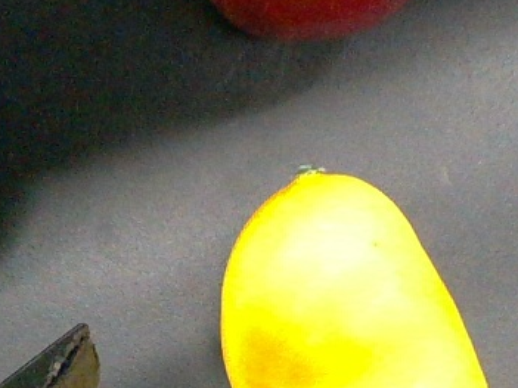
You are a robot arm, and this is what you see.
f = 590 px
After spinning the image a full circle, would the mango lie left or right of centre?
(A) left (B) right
(B)
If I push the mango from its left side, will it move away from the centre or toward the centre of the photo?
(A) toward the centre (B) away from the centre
(B)
